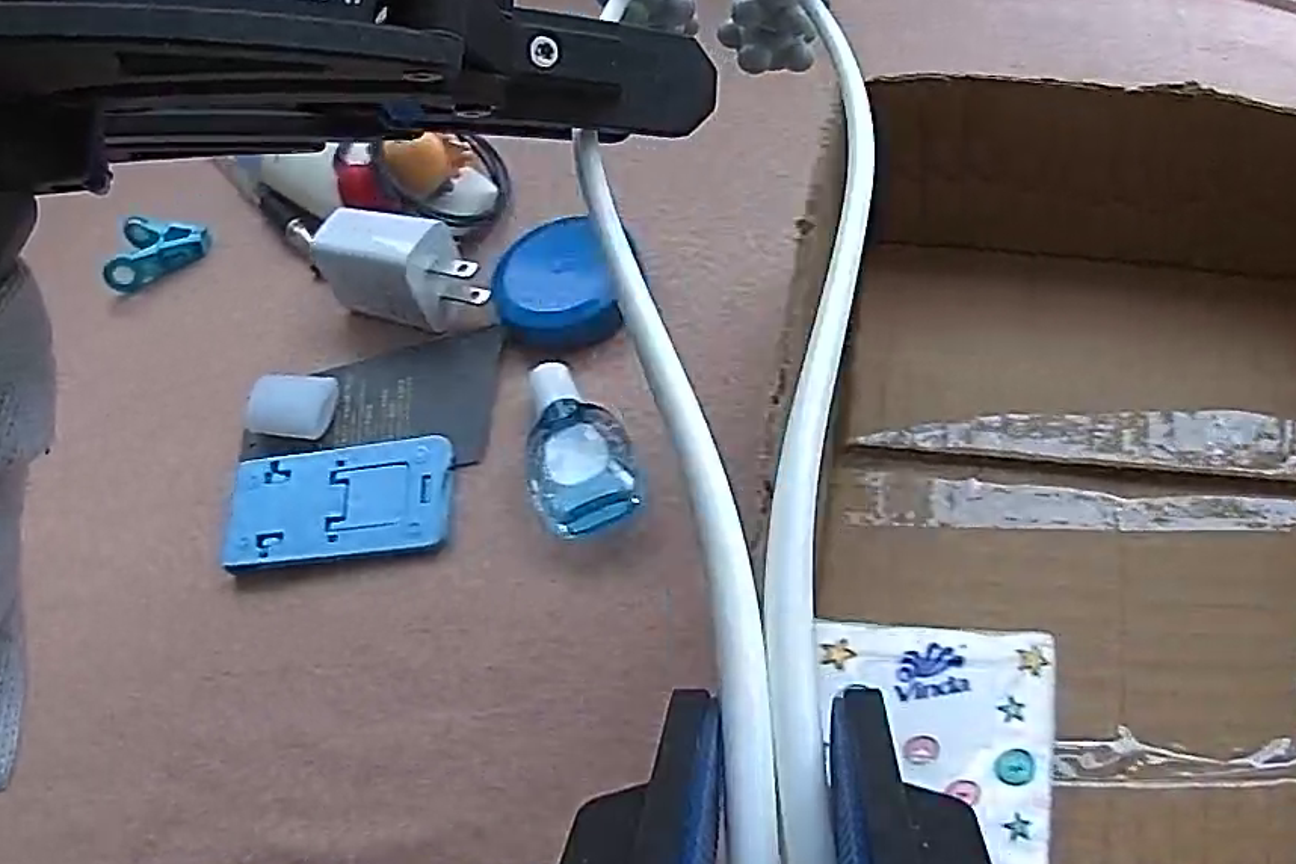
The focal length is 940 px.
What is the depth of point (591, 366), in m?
0.272
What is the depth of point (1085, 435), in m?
0.235
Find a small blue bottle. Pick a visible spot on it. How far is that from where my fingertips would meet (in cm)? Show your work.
Where the fingertips would meet: pixel (783, 737), depth ≈ 12.9 cm
Small blue bottle: pixel (580, 461), depth ≈ 23.7 cm
Forward = object depth - fingertip depth = 23.7 - 12.9 = 10.8 cm
Right of the fingertips ≈ -5.1 cm
Down from the fingertips ≈ -4.1 cm
Distance = √(forward² + right² + down²) = √(10.8² + (-5.1)² + (-4.1)²) = 12.6 cm
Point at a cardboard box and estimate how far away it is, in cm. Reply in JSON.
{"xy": [1166, 401], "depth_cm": 23.8}
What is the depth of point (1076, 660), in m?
0.207
